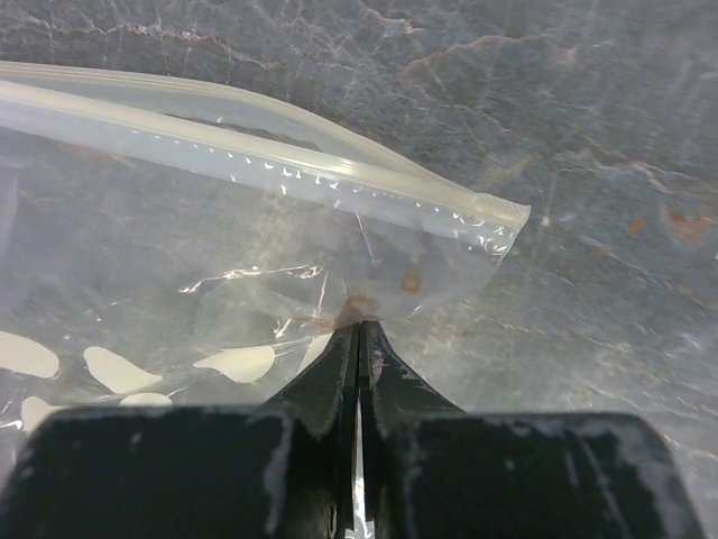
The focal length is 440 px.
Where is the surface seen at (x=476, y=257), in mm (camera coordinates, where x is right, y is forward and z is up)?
(44, 174, 4)

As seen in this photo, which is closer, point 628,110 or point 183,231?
point 628,110

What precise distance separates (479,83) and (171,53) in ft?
0.373

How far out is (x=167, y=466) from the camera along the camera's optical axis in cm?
3.1

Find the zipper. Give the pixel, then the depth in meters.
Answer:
(337, 173), 0.167 meters

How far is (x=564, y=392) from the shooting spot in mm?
191

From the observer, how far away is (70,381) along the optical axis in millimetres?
203

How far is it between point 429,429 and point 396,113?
14.7 centimetres

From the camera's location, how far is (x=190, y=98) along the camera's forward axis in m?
0.163

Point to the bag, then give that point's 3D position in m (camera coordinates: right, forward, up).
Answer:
(226, 258), at (-0.058, 0.181, 0.004)

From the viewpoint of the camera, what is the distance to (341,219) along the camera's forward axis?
0.566 ft

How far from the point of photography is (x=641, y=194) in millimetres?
166

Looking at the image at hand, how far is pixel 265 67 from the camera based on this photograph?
16.0 cm

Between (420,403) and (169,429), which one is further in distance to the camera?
(420,403)

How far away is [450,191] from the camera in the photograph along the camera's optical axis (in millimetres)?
167

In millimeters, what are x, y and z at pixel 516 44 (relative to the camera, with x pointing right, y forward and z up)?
(53, 154, 79)

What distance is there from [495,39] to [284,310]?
0.430 feet

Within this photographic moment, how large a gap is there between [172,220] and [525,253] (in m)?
0.143

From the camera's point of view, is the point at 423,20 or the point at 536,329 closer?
the point at 423,20
